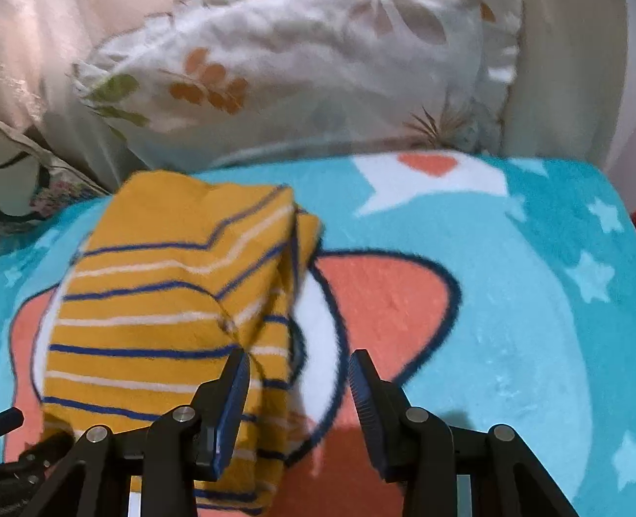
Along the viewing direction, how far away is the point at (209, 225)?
21.3 centimeters
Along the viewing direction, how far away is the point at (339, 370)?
18.1 centimeters
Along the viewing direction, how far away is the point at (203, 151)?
31.0 centimeters
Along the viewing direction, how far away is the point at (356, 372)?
10.0 centimeters
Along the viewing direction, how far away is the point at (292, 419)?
16.6 centimeters
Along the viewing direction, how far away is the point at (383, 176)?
27.8 centimeters
